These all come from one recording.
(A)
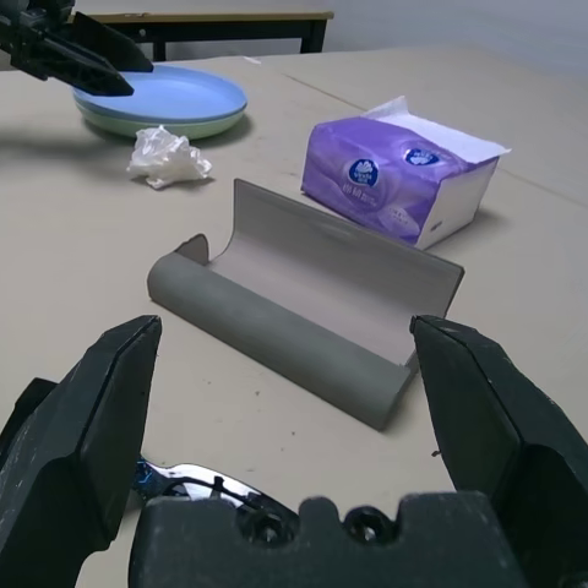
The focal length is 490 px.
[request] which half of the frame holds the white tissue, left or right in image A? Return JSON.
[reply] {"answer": "left"}
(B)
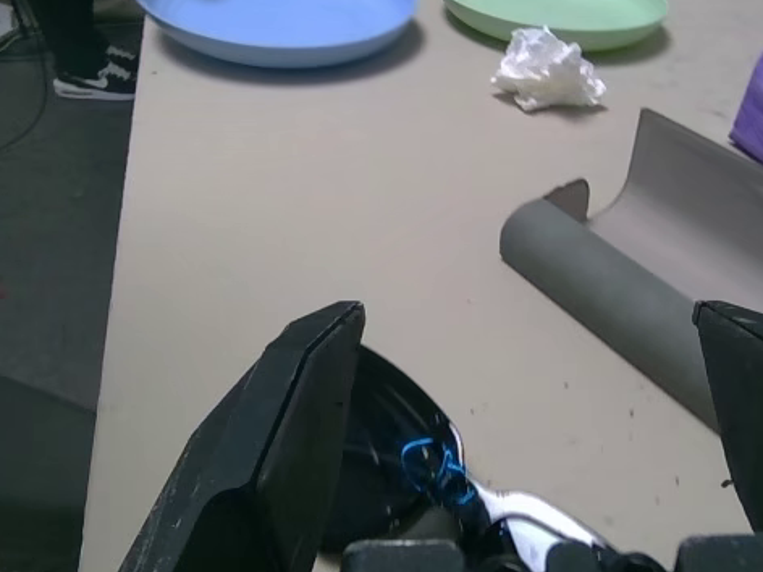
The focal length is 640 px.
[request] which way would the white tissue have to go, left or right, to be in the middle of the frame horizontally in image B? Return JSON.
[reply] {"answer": "left"}
